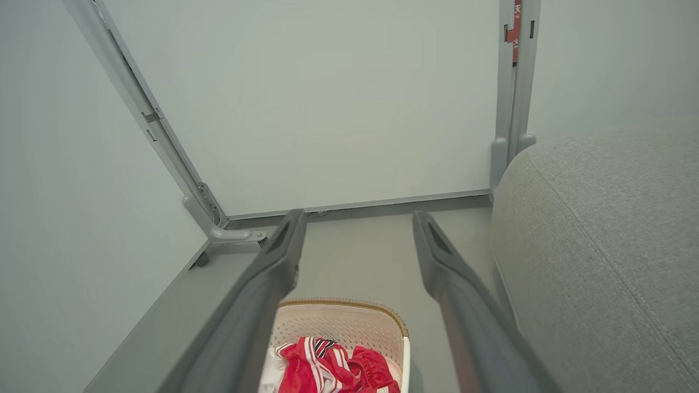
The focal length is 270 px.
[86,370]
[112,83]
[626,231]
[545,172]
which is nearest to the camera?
[626,231]

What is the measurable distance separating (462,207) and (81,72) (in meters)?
1.079

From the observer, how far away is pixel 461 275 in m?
0.077

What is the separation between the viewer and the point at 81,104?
577mm

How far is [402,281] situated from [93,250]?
0.731m

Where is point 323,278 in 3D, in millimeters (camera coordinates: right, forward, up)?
(-75, 762, -236)

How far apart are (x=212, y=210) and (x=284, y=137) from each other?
433 mm

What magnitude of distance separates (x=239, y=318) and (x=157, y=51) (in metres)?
0.934

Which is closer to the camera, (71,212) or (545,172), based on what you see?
(545,172)

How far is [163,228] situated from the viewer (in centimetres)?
75.3

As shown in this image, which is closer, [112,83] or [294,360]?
[294,360]

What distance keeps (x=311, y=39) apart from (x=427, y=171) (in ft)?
1.564

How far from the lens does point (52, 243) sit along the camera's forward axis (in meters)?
0.508

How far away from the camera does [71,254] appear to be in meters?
0.539

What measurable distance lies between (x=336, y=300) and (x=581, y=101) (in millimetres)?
740

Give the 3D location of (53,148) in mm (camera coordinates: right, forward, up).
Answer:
(-616, 522, 99)

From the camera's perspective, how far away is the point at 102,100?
62.3 cm

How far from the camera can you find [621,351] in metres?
0.211

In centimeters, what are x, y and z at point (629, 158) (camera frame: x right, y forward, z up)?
(35.9, 32.6, 4.9)

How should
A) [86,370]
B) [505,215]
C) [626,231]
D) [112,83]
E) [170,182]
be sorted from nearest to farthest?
1. [626,231]
2. [505,215]
3. [86,370]
4. [112,83]
5. [170,182]

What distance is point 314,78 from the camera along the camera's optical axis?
704 mm

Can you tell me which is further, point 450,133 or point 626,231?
point 450,133

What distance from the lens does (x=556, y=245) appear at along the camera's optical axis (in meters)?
0.314
